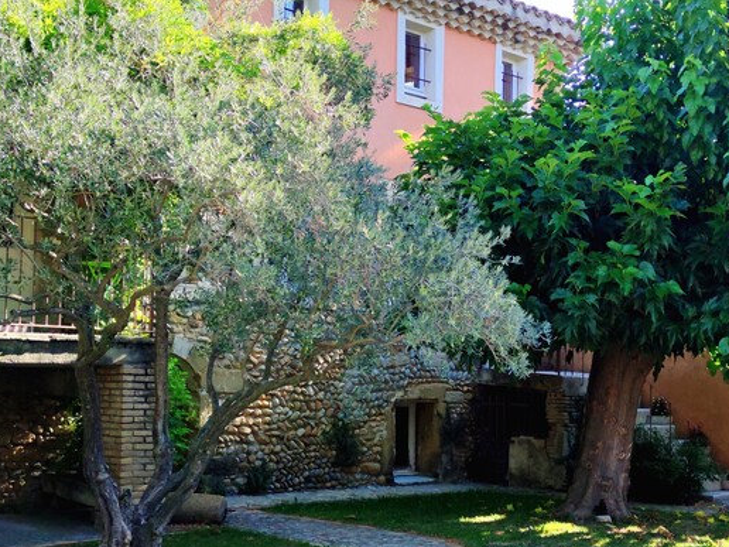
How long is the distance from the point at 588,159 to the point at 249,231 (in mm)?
4402

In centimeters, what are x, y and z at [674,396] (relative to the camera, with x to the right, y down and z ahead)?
(516, 204, 1730)

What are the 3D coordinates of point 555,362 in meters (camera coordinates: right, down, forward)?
(3.09, 1.43, 16.96)

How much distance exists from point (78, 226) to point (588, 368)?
37.9 feet

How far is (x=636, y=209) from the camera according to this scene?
10522 millimetres

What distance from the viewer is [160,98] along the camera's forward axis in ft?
25.6

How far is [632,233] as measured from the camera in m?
10.4

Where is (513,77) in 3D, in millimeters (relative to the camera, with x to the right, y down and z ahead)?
(2580, -3360, 18475)

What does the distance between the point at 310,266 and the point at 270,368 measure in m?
1.19

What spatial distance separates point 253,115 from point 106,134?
3.91 ft

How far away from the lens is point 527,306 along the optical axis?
1076cm

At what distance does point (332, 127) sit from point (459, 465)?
32.5 feet

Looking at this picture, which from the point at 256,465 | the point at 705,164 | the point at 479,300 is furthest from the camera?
the point at 256,465

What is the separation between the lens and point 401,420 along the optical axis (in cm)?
1752

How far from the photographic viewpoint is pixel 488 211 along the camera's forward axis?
11196mm

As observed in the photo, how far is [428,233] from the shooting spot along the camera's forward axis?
8.11 meters

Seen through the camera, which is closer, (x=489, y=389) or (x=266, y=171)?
(x=266, y=171)

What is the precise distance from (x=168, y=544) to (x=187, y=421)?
2.64 metres

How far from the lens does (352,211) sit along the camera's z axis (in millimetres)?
7809

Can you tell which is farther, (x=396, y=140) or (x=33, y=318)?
(x=396, y=140)

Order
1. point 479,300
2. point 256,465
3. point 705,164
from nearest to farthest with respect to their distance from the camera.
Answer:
point 479,300, point 705,164, point 256,465

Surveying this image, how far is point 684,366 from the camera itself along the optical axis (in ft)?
56.3
